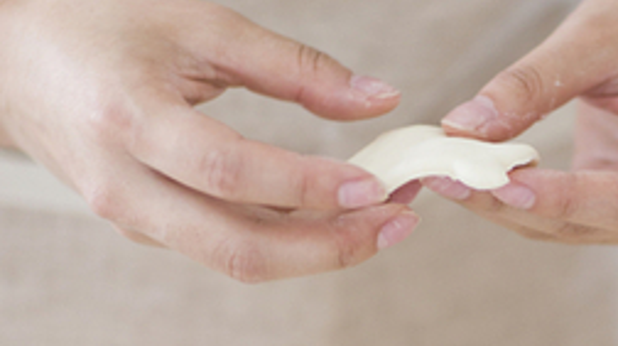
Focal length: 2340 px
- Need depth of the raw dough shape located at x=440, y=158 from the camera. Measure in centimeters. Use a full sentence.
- The distance between the lens and the raw dough shape located at x=440, y=158 is 60.9 cm.
